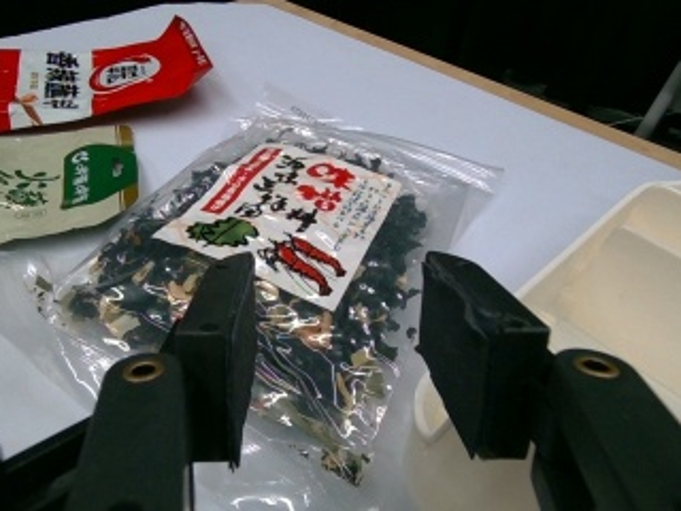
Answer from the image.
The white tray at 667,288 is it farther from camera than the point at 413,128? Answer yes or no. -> no
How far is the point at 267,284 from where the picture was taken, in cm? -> roughly 21.2 cm
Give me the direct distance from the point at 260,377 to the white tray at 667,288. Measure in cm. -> roughly 17.7 cm
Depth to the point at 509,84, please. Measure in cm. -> roughly 215.9 cm
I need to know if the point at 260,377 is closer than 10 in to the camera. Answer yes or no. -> yes
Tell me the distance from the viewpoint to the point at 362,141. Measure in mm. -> roughly 344 mm
